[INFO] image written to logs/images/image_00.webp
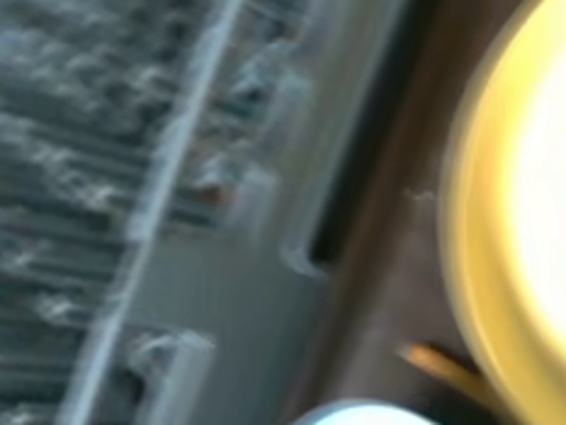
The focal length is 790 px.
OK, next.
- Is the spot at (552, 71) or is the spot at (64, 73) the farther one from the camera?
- the spot at (64, 73)
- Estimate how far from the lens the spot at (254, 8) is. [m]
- 0.289 m
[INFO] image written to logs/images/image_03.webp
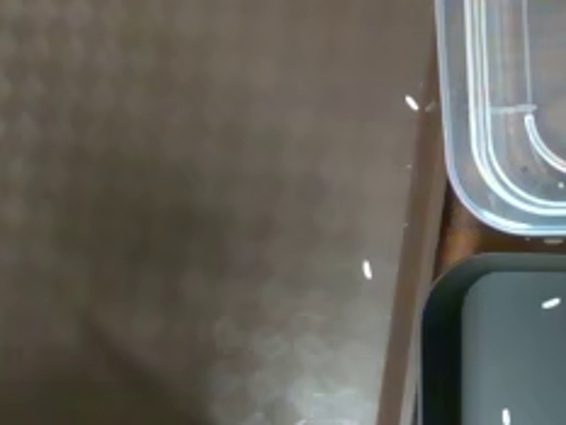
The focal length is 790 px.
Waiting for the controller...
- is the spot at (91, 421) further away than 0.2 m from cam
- yes
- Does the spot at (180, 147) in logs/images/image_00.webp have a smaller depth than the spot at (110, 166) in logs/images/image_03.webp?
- yes
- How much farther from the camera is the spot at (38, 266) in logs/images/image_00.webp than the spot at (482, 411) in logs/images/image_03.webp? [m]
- 0.248 m
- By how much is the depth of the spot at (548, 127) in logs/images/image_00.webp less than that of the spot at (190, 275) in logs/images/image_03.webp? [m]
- 0.049 m
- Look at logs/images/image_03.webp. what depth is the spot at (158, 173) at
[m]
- 0.333 m
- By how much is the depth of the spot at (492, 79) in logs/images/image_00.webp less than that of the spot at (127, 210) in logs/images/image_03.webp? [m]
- 0.054 m
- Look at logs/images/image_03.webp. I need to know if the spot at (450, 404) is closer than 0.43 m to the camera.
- yes
